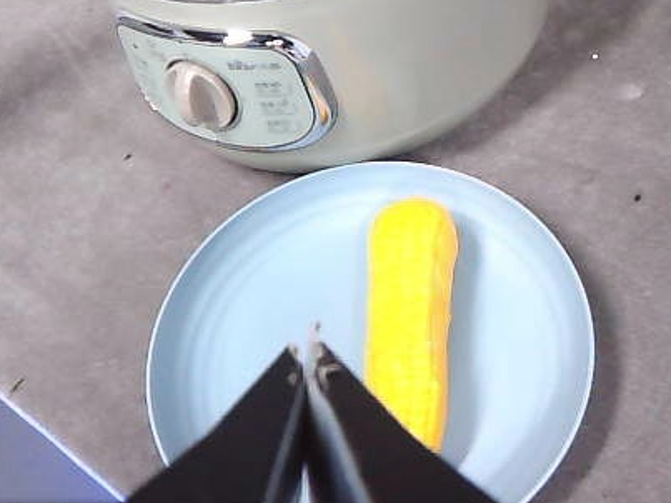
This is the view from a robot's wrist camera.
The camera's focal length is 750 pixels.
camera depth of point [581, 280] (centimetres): 35.4
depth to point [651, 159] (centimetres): 38.2
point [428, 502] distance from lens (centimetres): 8.3
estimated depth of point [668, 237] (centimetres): 35.7
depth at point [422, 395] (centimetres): 30.8
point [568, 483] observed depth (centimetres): 30.6
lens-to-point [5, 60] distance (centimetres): 56.1
